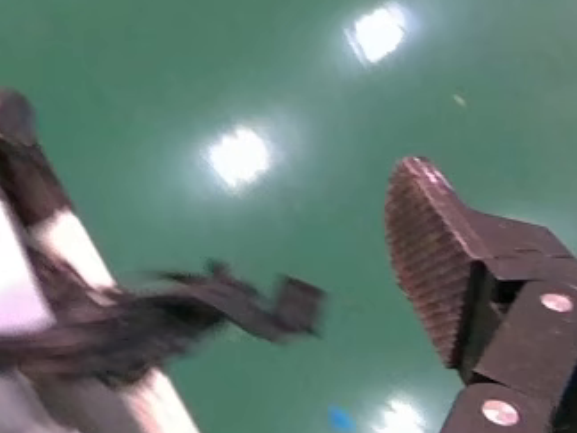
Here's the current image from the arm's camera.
Of the two, the spot at (138, 401) and the spot at (508, 13), the one nearest the camera is the spot at (138, 401).
Of the two, the spot at (230, 373) and the spot at (497, 56), the one nearest the camera is the spot at (230, 373).
Of the two, the spot at (209, 122) and the spot at (77, 79), the one nearest the camera is the spot at (77, 79).
The image puts the spot at (104, 52) at a depth of 1.43 m.
The spot at (138, 401) lies at a distance from the spot at (104, 52) of about 1.11 m.
As the crow flies, the spot at (209, 122) to the spot at (508, 13) is 1.38 m.
